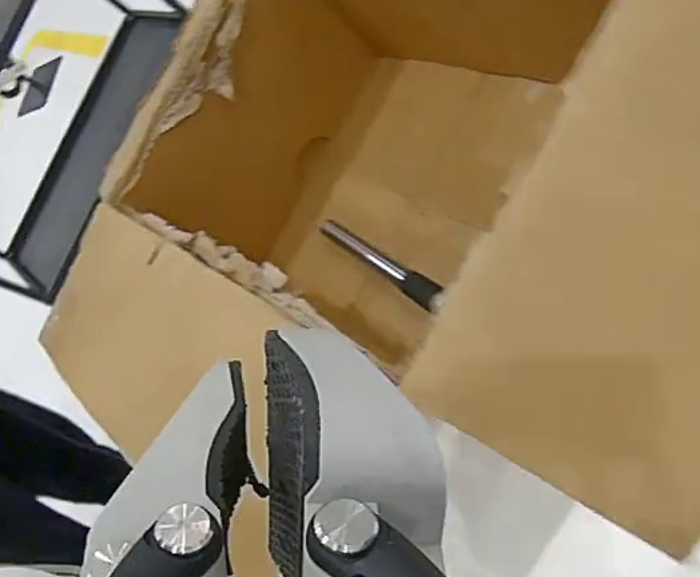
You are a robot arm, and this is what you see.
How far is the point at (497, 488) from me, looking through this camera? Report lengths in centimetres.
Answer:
Approx. 38.9cm.
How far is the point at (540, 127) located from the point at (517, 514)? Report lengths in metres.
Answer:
Approx. 0.265m.
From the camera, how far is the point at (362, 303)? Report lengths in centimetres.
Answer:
Approx. 51.2cm.
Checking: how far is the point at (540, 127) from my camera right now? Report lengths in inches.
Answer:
Approx. 18.4in.
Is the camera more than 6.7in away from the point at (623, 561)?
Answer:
Yes.
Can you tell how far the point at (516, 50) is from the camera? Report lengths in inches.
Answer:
Approx. 17.9in.
